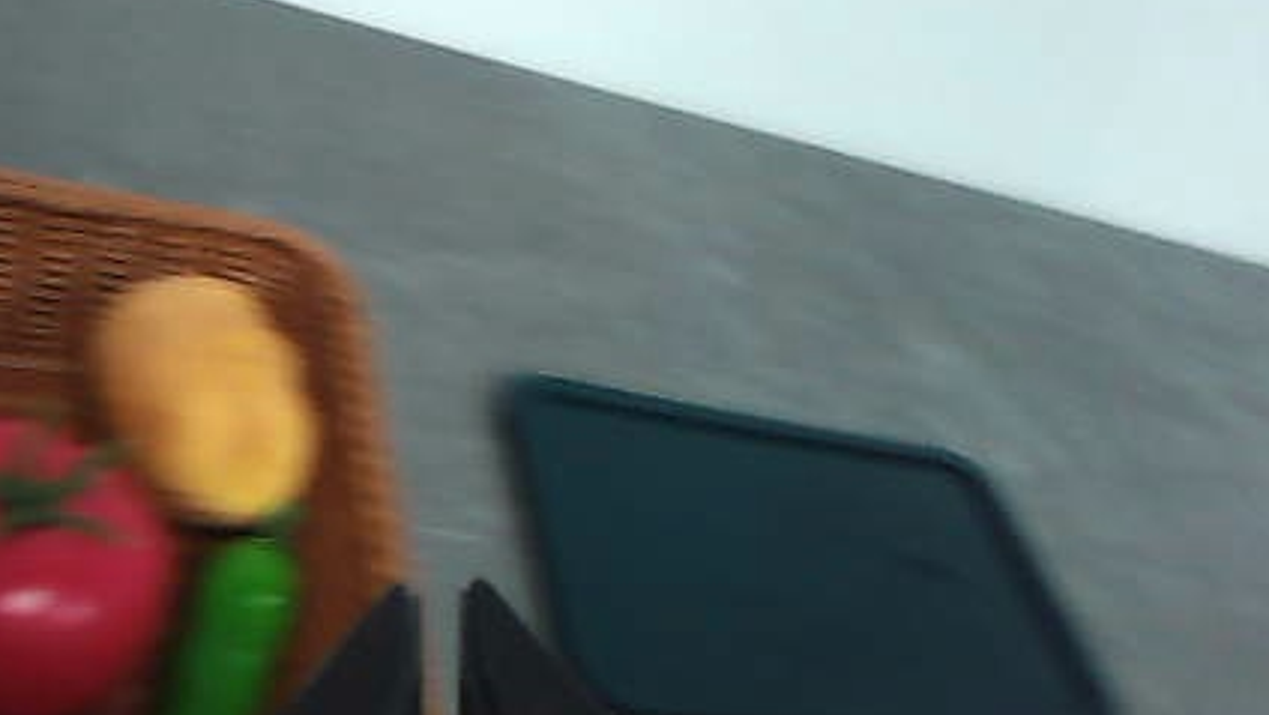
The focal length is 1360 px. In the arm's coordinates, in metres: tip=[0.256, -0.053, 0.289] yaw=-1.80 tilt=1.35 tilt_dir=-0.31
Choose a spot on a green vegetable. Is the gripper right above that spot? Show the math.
Green vegetable: pixel (216, 677)
Spot straight below the gripper: below the picture
Gap right in the picture ≈ 0.014 m
Gap up in the picture ≈ 0.173 m
Picture right, in the arm's axes = (cos(yaw), sin(yaw)) = (cos(-1.80), sin(-1.80)) = (-0.227, -0.974)
Picture up, in the arm's axes = (-sin(yaw), cos(yaw)) = (0.974, -0.227)
Move = gap right * picture right + gap up * picture up = 0.014 * (-0.227, -0.974) + 0.173 * (0.974, -0.227) = (0.165, -0.053) m
Goal = tip + move = (0.256, -0.053) + (0.165, -0.053) = (0.421, -0.106) m
Length of the move = sqrt(0.165^2 + (-0.053)^2) = 0.173 m
Lined up (within 0.02 m)? 0.173 >= 0.02, so no
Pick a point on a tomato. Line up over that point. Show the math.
Tomato: pixel (7, 575)
Spot straight below the gripper: below the picture
Gap right in the picture ≈ -0.047 m
Gap up in the picture ≈ 0.157 m
Picture right, in the arm's axes = (cos(yaw), sin(yaw)) = (cos(-1.80), sin(-1.80)) = (-0.227, -0.974)
Picture up, in the arm's axes = (-sin(yaw), cos(yaw)) = (0.974, -0.227)
Move = gap right * picture right + gap up * picture up = -0.047 * (-0.227, -0.974) + 0.157 * (0.974, -0.227) = (0.164, 0.010) m
Goal = tip + move = (0.256, -0.053) + (0.164, 0.010) = (0.420, -0.043) m
Length of the move = sqrt(0.164^2 + 0.010^2) = 0.164 m
Already lined up (within 0.02 m)? 0.164 >= 0.02, so no
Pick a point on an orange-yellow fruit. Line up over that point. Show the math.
Orange-yellow fruit: pixel (205, 396)
Spot straight below the gripper: below the picture
Gap right in the picture ≈ -0.010 m
Gap up in the picture ≈ 0.247 m
Picture right, in the arm's axes = (cos(yaw), sin(yaw)) = (cos(-1.80), sin(-1.80)) = (-0.227, -0.974)
Picture up, in the arm's axes = (-sin(yaw), cos(yaw)) = (0.974, -0.227)
Move = gap right * picture right + gap up * picture up = -0.010 * (-0.227, -0.974) + 0.247 * (0.974, -0.227) = (0.243, -0.046) m
Goal = tip + move = (0.256, -0.053) + (0.243, -0.046) = (0.499, -0.099) m
Length of the move = sqrt(0.243^2 + (-0.046)^2) = 0.247 m
Already lined up (within 0.02 m)? 0.247 >= 0.02, so no
